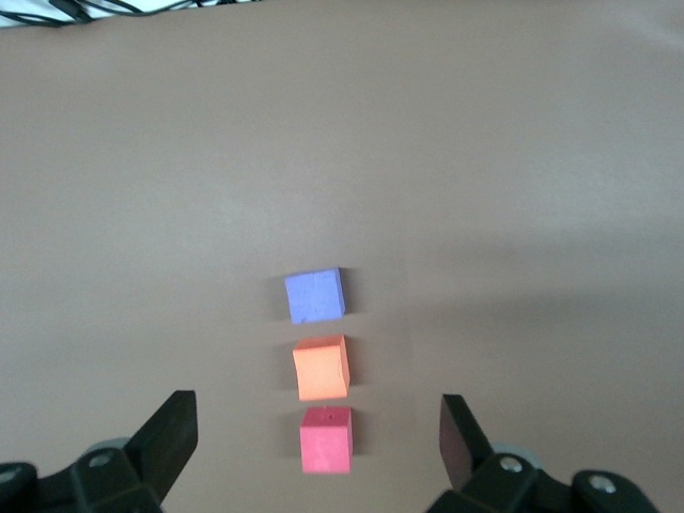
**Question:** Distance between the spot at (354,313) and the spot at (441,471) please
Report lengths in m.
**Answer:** 0.247 m

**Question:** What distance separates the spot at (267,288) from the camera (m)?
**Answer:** 0.562 m

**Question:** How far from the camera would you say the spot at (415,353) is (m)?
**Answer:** 0.553 m

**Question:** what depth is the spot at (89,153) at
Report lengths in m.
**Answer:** 0.568 m

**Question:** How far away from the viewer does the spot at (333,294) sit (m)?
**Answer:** 0.500 m

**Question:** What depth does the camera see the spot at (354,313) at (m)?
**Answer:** 0.556 m

